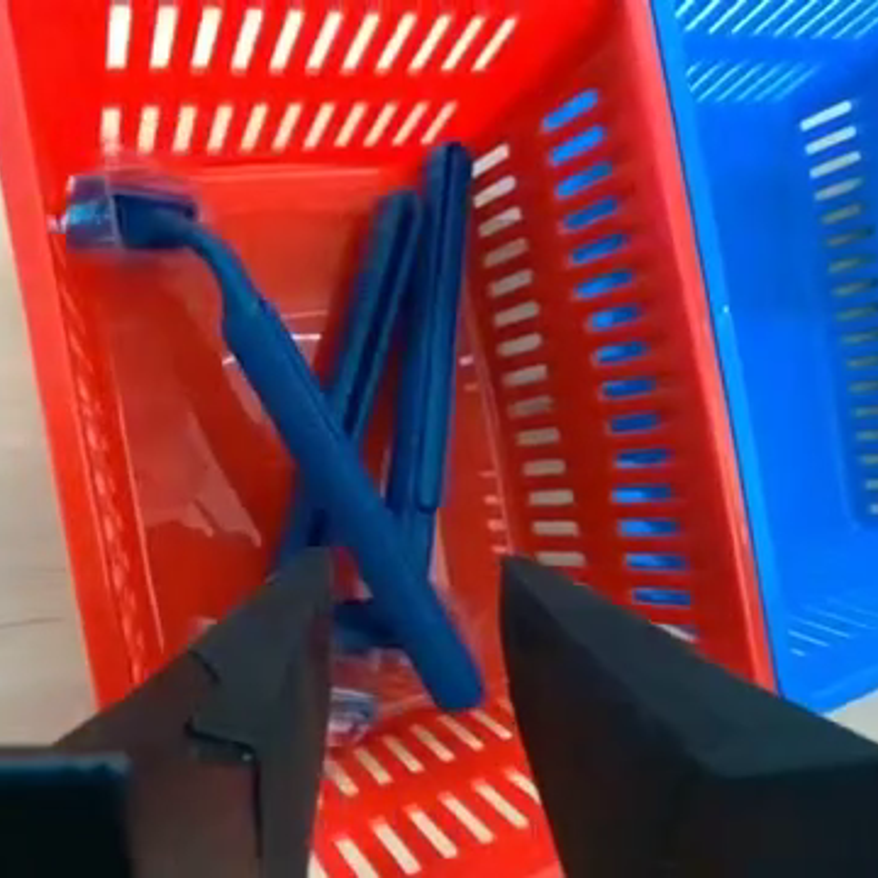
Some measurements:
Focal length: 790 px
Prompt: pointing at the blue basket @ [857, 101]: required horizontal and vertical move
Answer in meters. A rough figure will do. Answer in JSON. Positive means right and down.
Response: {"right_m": 0.13, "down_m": -0.07}

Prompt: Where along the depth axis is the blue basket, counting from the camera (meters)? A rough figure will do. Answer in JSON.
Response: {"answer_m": 0.21}

